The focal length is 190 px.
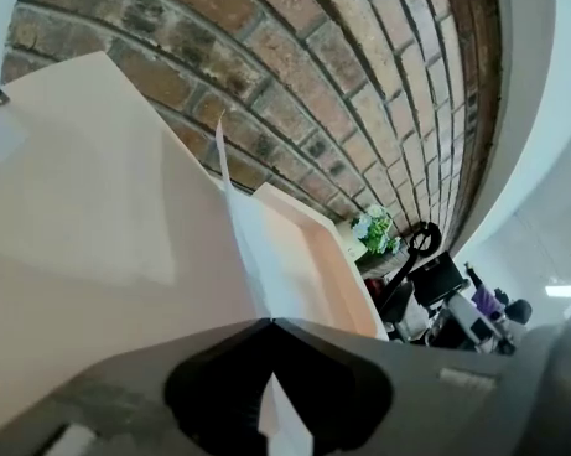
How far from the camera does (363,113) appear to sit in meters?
0.295

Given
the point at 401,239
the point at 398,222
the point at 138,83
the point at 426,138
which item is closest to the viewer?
the point at 138,83

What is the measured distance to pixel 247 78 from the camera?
0.201 meters

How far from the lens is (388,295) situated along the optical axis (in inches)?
29.81

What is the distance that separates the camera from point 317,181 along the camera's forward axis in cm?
40.2

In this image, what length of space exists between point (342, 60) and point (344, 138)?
0.459ft

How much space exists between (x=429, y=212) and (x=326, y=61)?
86.6 cm

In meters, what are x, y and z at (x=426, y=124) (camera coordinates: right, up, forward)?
(0.334, 0.237, 0.352)

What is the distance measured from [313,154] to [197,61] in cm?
24.3

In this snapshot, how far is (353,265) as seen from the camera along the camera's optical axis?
38.4 cm

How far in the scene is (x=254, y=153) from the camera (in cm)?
29.9

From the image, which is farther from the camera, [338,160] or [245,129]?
[338,160]

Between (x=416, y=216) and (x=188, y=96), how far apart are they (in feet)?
3.036

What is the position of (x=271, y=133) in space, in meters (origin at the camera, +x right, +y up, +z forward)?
(-0.020, 0.152, 0.279)

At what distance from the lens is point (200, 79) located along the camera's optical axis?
0.597 feet

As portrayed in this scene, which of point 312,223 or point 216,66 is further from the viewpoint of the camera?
point 312,223

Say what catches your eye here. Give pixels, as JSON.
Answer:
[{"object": "paper", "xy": [239, 236]}]

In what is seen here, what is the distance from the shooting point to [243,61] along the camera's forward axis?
0.596 ft
